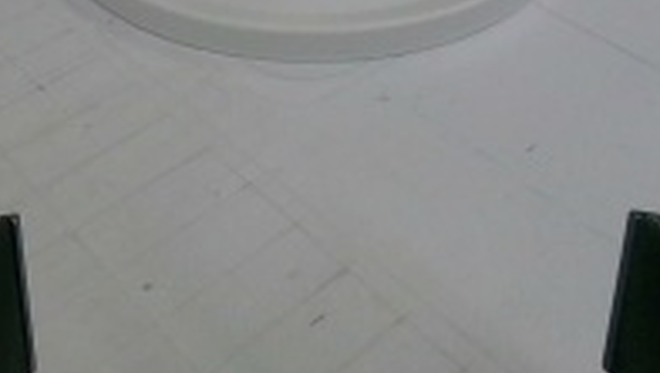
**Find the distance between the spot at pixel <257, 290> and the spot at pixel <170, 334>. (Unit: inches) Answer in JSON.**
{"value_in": 1.0}

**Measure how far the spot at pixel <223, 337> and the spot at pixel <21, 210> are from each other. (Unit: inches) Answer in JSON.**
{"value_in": 2.8}

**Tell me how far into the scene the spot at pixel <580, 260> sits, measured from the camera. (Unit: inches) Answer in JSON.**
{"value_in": 7.6}

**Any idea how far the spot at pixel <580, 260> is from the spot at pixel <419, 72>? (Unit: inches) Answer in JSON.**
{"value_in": 3.2}

